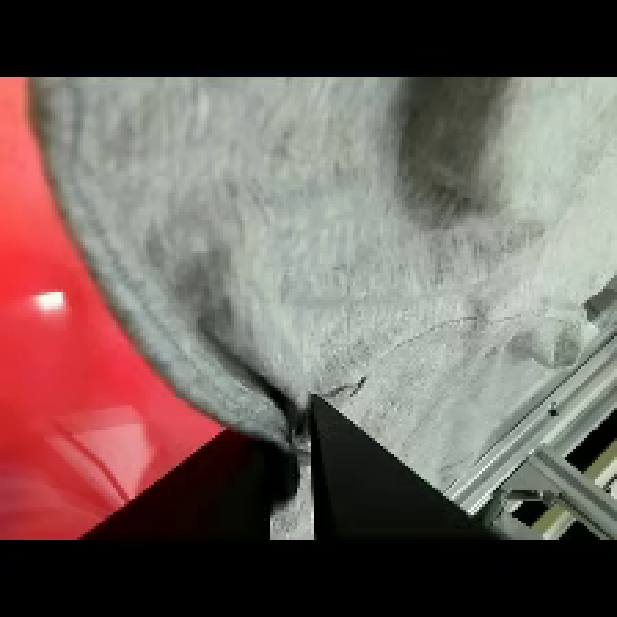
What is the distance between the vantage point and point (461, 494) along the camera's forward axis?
444 mm

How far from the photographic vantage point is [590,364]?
0.50m

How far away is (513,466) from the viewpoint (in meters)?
0.46

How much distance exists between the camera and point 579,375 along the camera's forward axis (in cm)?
49.6

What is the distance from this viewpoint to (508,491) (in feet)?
1.48

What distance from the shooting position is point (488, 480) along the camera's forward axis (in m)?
0.45

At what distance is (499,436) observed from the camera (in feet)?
1.52
